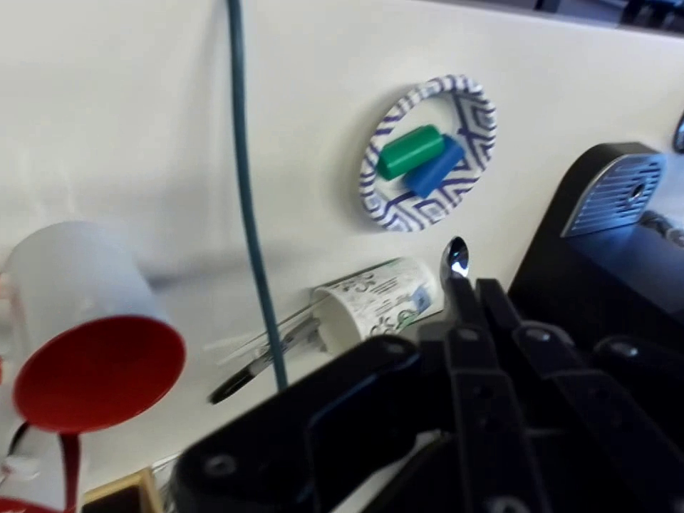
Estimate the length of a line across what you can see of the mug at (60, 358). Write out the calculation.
Real size ≈ 12.3 cm
Edge pixels: (1, 273), (108, 426)
Size in the image = sqrt((108 - 1)^2 + (426 - 273)^2) = 187 px
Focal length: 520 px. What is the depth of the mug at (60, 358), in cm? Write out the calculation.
Depth = focal length * real size / size in the image = 520 * 12.3 / 187 = 34.2 cm
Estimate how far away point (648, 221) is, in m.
0.833
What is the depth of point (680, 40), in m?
0.658
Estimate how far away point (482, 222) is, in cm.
63.3
